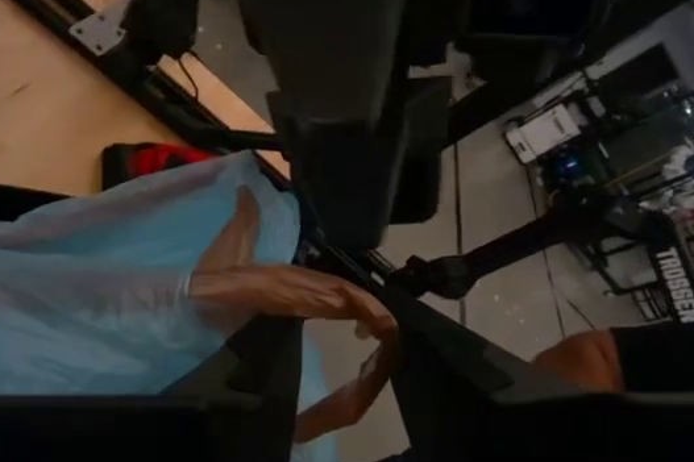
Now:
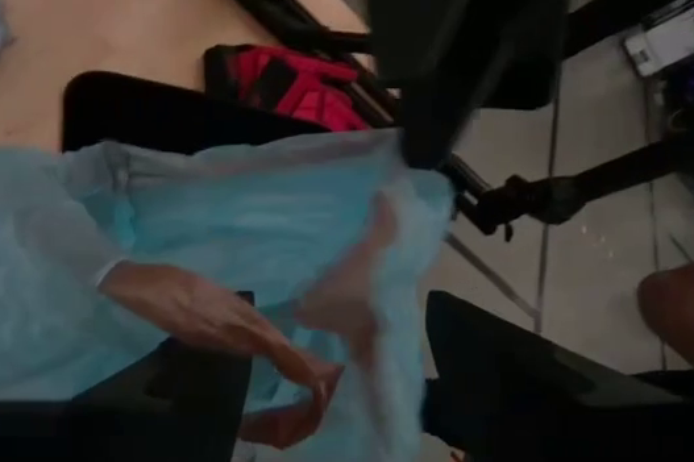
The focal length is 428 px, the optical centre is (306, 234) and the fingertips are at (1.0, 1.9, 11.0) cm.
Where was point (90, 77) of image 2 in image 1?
out of view
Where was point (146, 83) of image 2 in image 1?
[4, 188]
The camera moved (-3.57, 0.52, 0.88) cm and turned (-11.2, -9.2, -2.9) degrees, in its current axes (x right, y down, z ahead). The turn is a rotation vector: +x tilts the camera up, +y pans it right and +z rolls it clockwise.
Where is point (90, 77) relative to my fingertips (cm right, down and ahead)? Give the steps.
Match in image 1: out of view, so can't triangulate
Estimated depth ≈ 22.1 cm
Right of the camera ≈ -11.3 cm
Down from the camera ≈ -8.2 cm
Offset = (right, down, depth) - fingertips = (-11.3, -8.2, 22.1) - (1.0, 1.9, 11.0) = (-12.3, -10.1, 11.1) cm
Is that point where the fingertips would close? no
